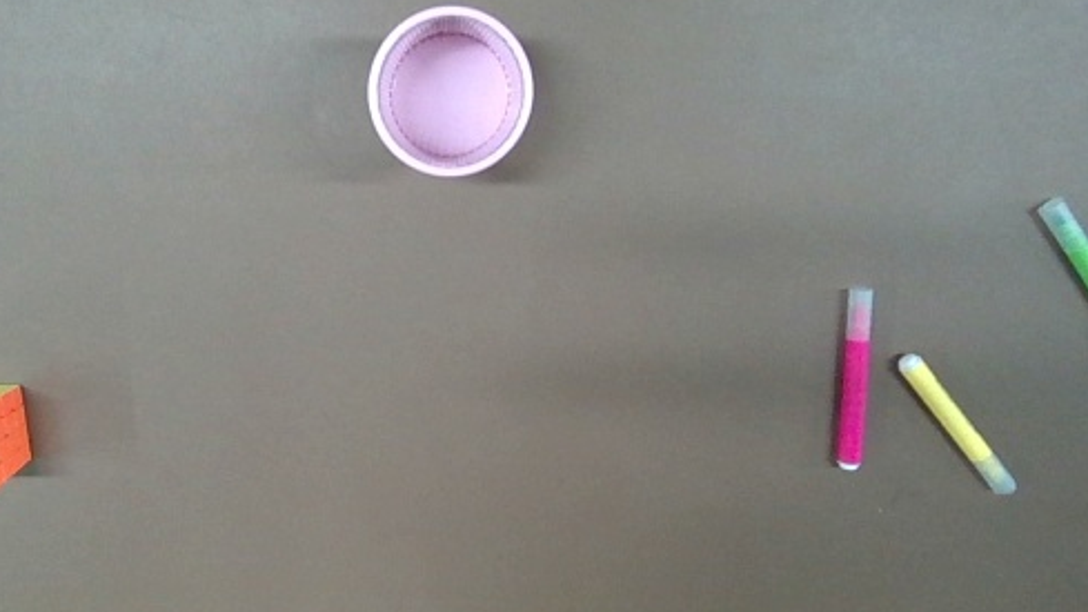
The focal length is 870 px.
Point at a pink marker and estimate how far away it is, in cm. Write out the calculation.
Position in the image: (857, 299)
Endpoints: (848, 468), (862, 289)
Size in pixels = sqrt((862 - 848)^2 + (468 - 289)^2) = 180 px
Physical size: about 12.9 cm
Depth = focal length * physical size / size in pixels = 870 * 12.9 / 180 = 62.4 cm
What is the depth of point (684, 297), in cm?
59.5
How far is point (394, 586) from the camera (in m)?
0.663
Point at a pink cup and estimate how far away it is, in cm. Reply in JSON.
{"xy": [452, 83], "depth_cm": 55.5}
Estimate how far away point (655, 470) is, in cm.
63.1
